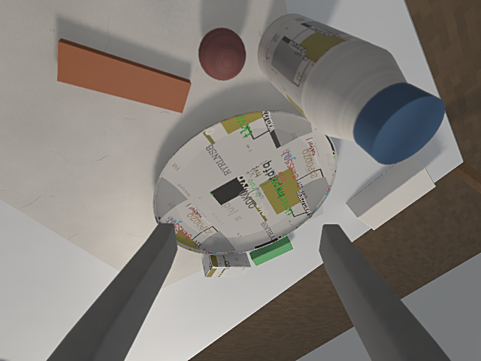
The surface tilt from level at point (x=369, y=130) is 90°.
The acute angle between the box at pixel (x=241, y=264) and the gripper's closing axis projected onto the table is 29°.
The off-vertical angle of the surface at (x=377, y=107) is 0°.
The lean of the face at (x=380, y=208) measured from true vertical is 90°.
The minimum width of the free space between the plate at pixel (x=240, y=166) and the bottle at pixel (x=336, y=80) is 0.7 in.
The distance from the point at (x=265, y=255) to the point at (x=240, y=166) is 6.0 in.
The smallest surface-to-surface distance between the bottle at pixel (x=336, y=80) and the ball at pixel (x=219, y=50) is 0.5 in.
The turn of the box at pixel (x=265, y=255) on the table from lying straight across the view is 20°.
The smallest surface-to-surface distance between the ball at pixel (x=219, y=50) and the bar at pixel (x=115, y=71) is 0.5 in.
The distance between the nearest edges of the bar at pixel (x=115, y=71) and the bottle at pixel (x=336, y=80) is 1.9 in.
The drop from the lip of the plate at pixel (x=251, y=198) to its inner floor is 0.4 in.
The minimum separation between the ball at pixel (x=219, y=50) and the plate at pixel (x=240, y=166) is 1.1 in.
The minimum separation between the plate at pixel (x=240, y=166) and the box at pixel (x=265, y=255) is 0.8 in.
